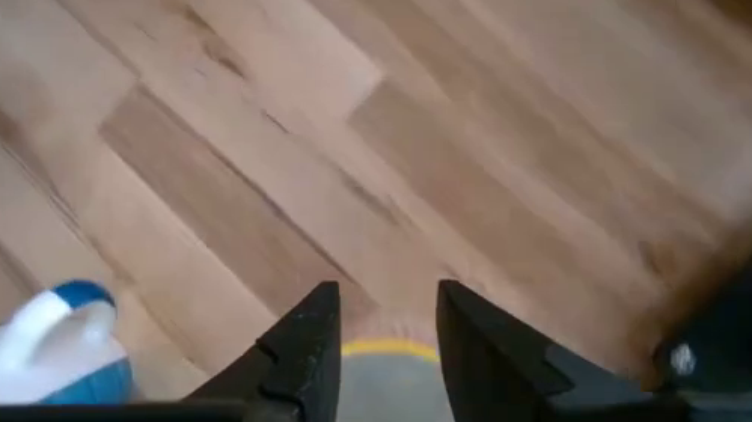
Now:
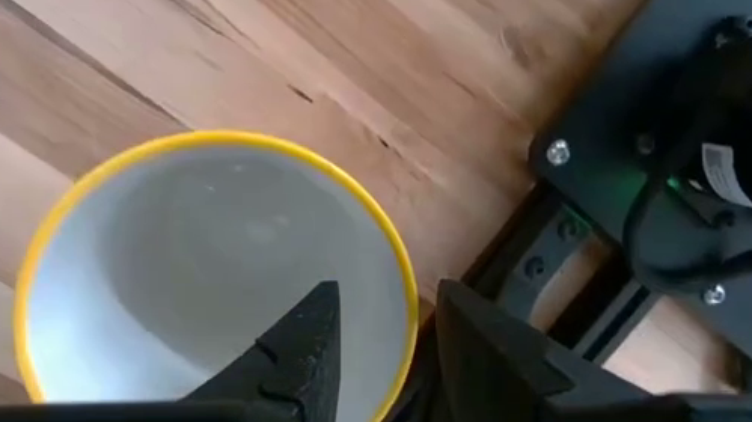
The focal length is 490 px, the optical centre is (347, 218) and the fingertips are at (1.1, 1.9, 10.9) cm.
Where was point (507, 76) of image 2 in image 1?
[637, 279]
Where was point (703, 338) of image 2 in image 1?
out of view
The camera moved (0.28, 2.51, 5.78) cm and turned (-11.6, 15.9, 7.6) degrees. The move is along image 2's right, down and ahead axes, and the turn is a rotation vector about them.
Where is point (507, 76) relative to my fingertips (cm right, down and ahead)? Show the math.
Same point in image 1: (637, 279)
Lens distortion: small
With the camera's turn undone = (637, 279) rotated by (11.6, -15.9, -7.6) degrees = (475, 152)
Disparity in y = 152 - 76 = 76 px
Pixels from centre = 152 - 218 = -66 px
Depth = (focal length × move down - pixels from centre × move ahead) / disparity = (490 × 2.51 - (-66) × 5.78) / 76 = (1229.9 - (-381.48)) / 76 = 1611.38 / 76 = 21.2 cm
Right of the camera = (x - centre x) × depth / focal length = (507 - 347) × 21.2 / 490 = 6.9 cm
Down from the camera = (y - centre y) × depth / focal length = (76 - 218) × 21.2 / 490 = -6.1 cm
Offset = (right, down, depth) - fingertips = (6.9, -6.1, 21.2) - (1.1, 1.9, 10.9) = (5.8, -8.0, 10.3) cm
Is that point where the fingertips would close? no
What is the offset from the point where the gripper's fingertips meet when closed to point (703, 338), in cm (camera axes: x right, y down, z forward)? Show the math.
Same point in image 1: out of view, so can't triangulate
Depth by eye ≈ 24.7 cm
Right of the camera ≈ 18.1 cm
Down from the camera ≈ 6.1 cm
Offset = (right, down, depth) - fingertips = (18.1, 6.1, 24.7) - (1.1, 1.9, 10.9) = (17.0, 4.2, 13.8) cm
Is that point where the fingertips would close? no
